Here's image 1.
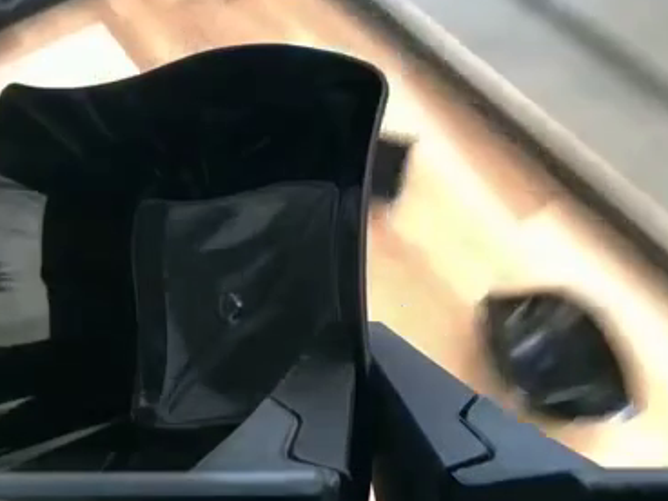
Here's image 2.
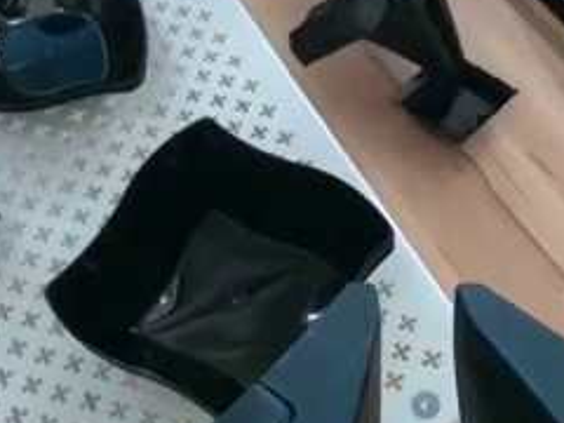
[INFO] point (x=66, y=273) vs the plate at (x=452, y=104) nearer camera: Point (x=66, y=273).
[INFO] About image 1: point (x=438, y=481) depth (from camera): 6 cm.
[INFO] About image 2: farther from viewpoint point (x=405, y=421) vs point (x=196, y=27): Point (x=196, y=27).
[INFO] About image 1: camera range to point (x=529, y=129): 48 cm.
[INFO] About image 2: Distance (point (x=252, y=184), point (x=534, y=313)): 24 cm.
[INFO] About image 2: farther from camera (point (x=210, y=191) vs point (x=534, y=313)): Point (x=534, y=313).
